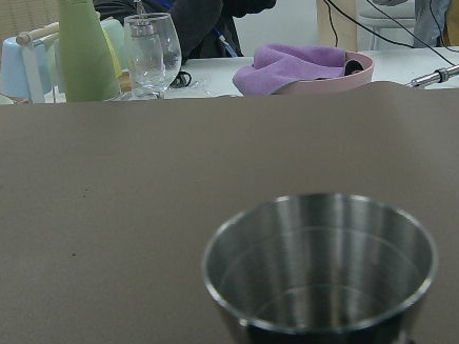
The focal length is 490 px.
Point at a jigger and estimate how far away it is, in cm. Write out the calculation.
Position in the image: (319, 262)
Opposite edges: (203, 271), (436, 271)
Span in the image = 436 - 203 = 233 px
Real span ≈ 9.5 cm
Distance = focal length * real span / span in the image = 490 * 9.5 / 233 = 20.0 cm
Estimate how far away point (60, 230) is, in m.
0.332
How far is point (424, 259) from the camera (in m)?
0.216
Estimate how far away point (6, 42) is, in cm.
75.6
